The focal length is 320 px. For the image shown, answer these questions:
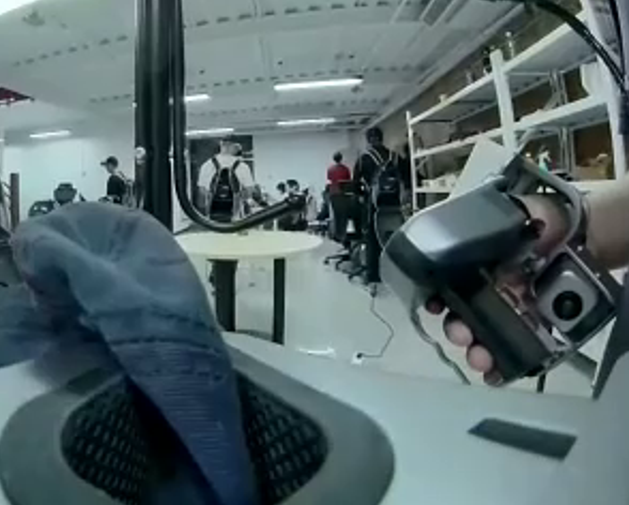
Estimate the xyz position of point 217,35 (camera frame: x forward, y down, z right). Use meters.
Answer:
(2.764, -2.243, -0.860)

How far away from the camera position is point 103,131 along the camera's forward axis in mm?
3236

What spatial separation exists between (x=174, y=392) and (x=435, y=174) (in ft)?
15.432

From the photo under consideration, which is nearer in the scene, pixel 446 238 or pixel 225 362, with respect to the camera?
pixel 225 362

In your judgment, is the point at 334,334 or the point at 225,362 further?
the point at 334,334

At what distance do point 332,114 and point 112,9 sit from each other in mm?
3240

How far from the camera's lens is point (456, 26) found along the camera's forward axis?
3.073 m

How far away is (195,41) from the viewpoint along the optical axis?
277.7cm

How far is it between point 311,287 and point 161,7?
3496mm

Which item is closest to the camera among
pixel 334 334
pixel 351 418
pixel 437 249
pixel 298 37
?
pixel 351 418

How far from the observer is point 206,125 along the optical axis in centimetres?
405.0

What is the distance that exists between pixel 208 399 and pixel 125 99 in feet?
13.854

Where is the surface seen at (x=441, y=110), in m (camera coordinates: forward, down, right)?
(3.395, -1.416, 1.434)

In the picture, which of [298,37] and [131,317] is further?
[298,37]

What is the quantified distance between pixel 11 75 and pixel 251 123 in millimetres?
3339

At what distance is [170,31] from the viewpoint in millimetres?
235

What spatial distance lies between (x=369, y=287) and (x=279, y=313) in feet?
5.617

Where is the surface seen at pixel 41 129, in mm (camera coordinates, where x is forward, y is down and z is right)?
(3004, -1553, -3536)

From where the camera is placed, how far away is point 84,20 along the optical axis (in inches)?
77.27

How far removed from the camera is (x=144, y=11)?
0.212m

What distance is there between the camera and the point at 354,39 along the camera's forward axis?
3.476 metres

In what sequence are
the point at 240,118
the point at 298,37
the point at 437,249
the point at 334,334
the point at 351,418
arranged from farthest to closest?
the point at 240,118, the point at 298,37, the point at 334,334, the point at 437,249, the point at 351,418

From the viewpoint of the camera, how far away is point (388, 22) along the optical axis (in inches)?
115.91
